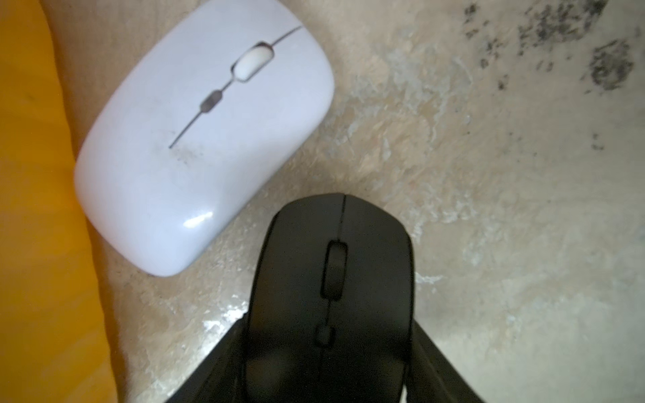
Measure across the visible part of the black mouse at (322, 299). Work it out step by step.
Real size: about 5.8 cm
Opposite edges: (251, 296), (413, 303)
Apparent size = sqrt((413 - 251)^2 + (303 - 296)^2) = 162 px
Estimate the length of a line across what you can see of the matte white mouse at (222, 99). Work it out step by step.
Real size: about 10.4 cm
Opposite edges: (100, 233), (297, 19)
Apparent size = sqrt((297 - 100)^2 + (233 - 19)^2) = 291 px
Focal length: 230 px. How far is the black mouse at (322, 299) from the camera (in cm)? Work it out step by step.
Distance from the camera = focal length * real size / apparent size = 230 * 5.8 / 162 = 8.2 cm
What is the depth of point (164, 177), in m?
0.075
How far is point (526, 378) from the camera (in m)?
0.111
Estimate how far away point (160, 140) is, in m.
0.074
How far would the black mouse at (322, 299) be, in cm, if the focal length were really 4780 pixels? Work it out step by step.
Distance from the camera = focal length * real size / apparent size = 4780 * 5.8 / 162 = 171.1 cm
